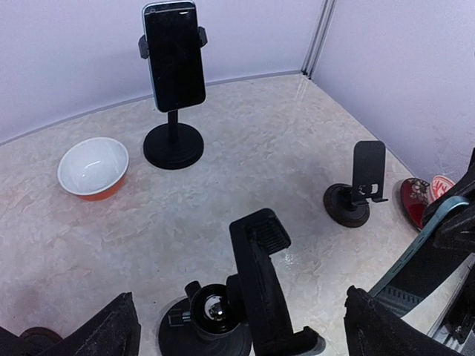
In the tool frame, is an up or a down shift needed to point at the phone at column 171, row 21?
up
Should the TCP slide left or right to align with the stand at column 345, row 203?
right
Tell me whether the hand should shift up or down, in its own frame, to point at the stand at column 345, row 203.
down
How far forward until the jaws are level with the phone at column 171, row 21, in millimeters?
272mm
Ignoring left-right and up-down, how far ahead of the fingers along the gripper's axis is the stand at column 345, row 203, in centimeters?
30.4cm
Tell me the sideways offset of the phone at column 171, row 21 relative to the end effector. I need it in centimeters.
8.3cm to the left
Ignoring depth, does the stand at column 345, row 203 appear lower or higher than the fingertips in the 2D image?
higher
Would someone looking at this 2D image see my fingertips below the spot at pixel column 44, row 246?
yes
